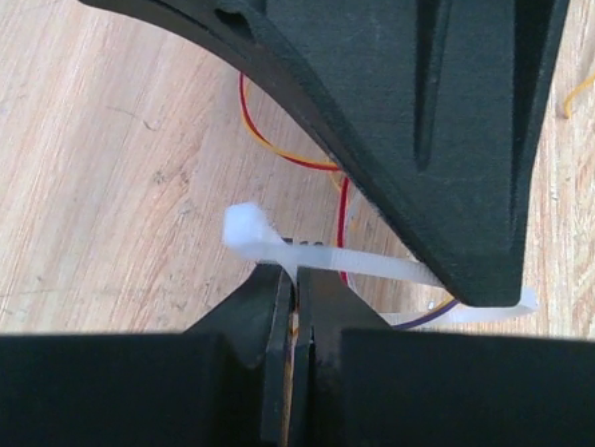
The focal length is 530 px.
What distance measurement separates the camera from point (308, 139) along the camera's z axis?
0.27 meters

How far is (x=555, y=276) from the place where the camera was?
0.19 meters

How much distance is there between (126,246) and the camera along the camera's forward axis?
30.3cm

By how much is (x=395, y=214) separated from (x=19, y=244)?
31.9 cm

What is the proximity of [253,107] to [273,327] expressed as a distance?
226 millimetres

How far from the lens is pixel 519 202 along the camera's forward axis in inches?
4.31

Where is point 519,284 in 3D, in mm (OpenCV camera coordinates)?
(47, 13, 113)

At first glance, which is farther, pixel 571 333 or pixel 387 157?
pixel 571 333

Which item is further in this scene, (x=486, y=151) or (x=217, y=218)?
(x=217, y=218)

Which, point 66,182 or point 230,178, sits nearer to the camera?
point 230,178

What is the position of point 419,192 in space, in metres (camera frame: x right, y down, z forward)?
(0.025, -0.007, 0.107)

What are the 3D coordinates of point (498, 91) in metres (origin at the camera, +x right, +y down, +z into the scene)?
(0.042, -0.027, 0.107)

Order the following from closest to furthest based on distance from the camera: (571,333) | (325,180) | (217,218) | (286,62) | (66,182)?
(286,62) < (571,333) < (325,180) < (217,218) < (66,182)

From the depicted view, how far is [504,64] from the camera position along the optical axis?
0.11 meters

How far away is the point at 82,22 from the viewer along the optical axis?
1.374ft

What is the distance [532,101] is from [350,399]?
0.09 m

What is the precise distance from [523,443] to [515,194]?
0.09 meters

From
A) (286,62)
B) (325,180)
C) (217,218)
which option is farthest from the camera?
(217,218)

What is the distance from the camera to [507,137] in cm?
10.9

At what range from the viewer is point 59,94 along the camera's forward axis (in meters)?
0.39

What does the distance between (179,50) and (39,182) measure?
5.37 inches

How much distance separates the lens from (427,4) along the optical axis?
0.10 m

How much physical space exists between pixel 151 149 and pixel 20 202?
0.12 m
